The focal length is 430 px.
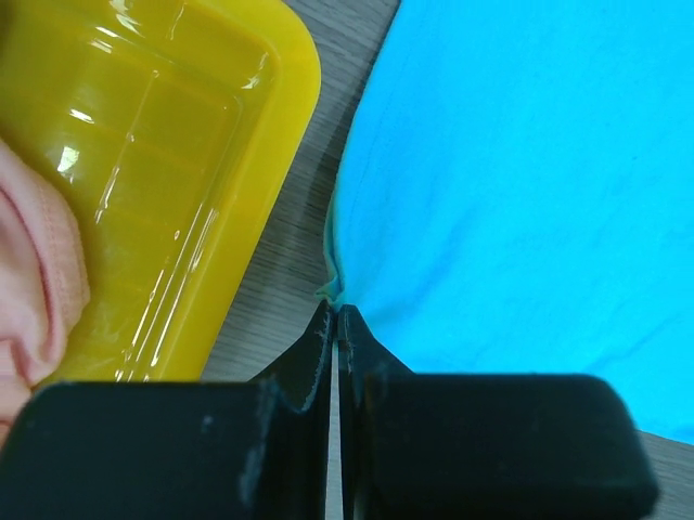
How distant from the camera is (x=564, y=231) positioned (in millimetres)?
211

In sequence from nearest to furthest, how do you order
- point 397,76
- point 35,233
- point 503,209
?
1. point 35,233
2. point 397,76
3. point 503,209

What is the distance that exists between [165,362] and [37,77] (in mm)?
110

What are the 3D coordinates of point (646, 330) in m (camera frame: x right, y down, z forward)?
(0.173, 0.040, 0.243)

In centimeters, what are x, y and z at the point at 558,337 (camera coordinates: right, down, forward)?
(11.2, 4.0, 22.5)

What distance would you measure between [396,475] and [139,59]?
0.542ft

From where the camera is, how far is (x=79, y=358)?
0.528ft

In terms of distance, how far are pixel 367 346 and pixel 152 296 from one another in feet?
0.336

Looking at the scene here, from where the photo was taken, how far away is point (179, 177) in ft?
0.523

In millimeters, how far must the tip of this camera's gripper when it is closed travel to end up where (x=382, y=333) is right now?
49

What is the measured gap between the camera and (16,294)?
133 mm

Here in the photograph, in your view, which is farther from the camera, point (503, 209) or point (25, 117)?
point (503, 209)

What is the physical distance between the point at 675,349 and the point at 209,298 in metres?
0.269

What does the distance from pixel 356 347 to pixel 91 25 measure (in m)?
0.140

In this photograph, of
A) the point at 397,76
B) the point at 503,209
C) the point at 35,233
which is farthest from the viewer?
the point at 503,209

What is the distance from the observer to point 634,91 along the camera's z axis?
0.208 metres

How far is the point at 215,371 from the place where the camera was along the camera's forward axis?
0.179 m

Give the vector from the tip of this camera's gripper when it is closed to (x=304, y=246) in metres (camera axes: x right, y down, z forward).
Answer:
(-0.015, -0.025, 0.030)

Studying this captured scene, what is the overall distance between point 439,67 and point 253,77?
77 mm

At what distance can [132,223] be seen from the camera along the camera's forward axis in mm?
158

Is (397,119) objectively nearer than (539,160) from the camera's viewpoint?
Yes

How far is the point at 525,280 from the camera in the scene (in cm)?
21.1

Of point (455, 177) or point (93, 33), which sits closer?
point (93, 33)

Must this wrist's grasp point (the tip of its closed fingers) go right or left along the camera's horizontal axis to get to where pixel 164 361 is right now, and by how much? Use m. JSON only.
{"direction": "left", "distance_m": 0.069}

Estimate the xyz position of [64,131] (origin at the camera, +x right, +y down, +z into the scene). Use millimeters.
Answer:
(-98, -45, 146)

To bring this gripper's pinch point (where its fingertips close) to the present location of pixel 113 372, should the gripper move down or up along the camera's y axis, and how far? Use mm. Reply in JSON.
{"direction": "down", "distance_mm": 25}

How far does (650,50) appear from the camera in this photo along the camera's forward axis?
0.674ft
